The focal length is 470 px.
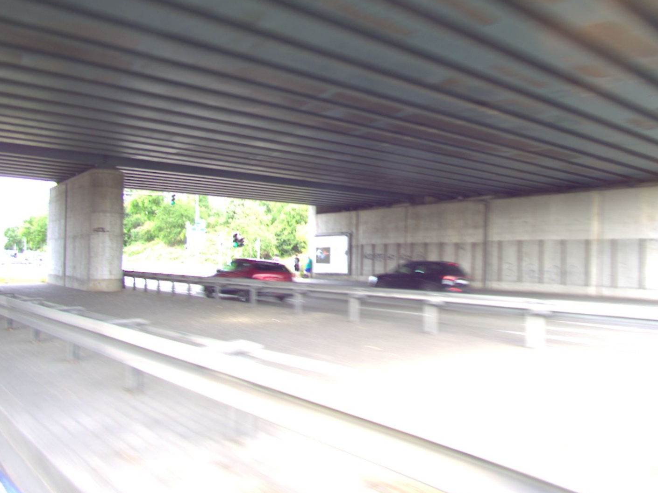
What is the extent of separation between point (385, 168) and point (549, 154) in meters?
6.17

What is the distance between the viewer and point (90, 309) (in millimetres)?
11956

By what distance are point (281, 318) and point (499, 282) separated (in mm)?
15370

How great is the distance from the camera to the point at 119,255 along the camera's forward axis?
19386mm

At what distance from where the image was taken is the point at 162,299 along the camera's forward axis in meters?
15.1

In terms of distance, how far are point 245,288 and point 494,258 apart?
46.0 feet

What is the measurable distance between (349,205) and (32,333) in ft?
82.1

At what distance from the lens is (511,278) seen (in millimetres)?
22100

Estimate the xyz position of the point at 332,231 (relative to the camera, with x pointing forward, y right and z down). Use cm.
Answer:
(3258, 35, -104)

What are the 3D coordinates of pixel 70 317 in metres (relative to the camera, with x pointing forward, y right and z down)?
(10.55, -5.54, 1.49)

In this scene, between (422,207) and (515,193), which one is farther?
(422,207)

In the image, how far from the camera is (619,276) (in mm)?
18370

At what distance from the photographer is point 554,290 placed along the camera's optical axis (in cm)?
2045

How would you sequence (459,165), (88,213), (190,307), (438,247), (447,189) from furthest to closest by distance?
(438,247)
(447,189)
(88,213)
(459,165)
(190,307)

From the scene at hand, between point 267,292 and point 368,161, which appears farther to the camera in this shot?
point 368,161

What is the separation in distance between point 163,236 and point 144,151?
66.2m

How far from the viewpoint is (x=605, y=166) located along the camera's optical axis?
16423 mm

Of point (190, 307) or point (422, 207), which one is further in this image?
point (422, 207)

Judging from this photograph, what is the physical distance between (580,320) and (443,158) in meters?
10.3

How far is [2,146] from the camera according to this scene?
18.0 metres

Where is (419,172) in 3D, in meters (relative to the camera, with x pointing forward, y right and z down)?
(20.06, 3.98, -3.11)

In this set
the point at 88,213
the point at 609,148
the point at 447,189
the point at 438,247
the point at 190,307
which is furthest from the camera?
the point at 438,247

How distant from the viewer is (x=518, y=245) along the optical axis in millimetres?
21902
